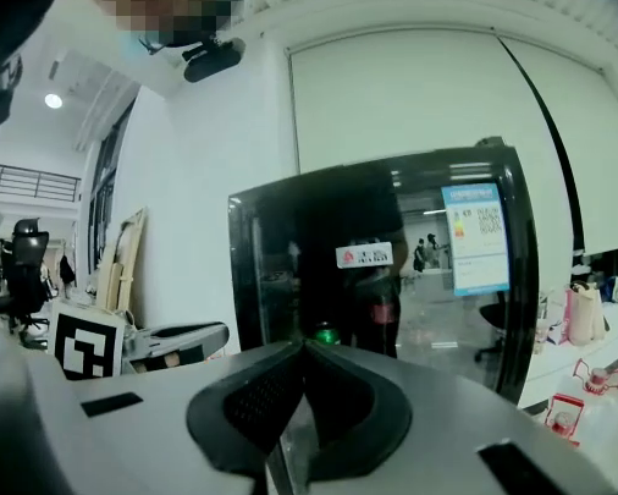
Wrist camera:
what is distance of the spot at (191, 171) to the camera
(Unit: centimeters) Answer in JSON.
Answer: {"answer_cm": 104.4}
What's the range from the camera to the spot at (346, 179) in centimeters? Answer in JSON.
Answer: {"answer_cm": 19.8}
The spot at (293, 212) further away than the spot at (305, 163)? Answer in JSON.
Answer: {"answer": false}
Which one is closer up, the spot at (461, 281) or the spot at (269, 197)? Answer in JSON.
Answer: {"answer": "spot at (461, 281)"}
Determine the distance from the spot at (191, 171) to the spot at (293, 212). (Unit: centimeters) Answer in JSON.
Answer: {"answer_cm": 120.5}
